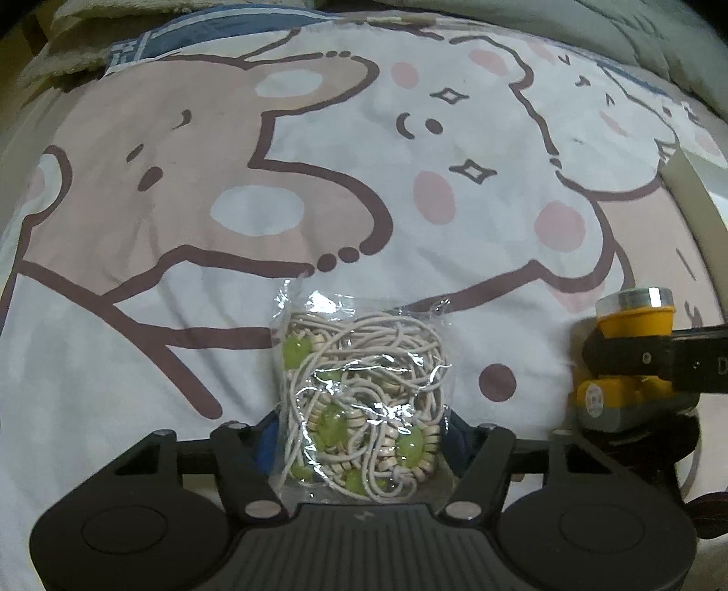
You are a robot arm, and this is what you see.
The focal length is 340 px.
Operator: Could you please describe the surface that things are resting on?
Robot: A fabric sheet with cartoon animals
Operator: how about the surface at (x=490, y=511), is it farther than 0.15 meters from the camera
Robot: no
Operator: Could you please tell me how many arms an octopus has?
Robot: An octopus has eight arms.
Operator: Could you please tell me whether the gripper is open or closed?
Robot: It's partly open.
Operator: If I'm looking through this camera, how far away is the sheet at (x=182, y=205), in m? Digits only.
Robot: 0.198
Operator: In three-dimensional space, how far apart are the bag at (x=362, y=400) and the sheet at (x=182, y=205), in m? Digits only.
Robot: 0.180
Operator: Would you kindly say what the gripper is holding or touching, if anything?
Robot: Its fingers are on either side of a clear plastic packet with pale cord and green pieces inside, and seem to be gripping it.
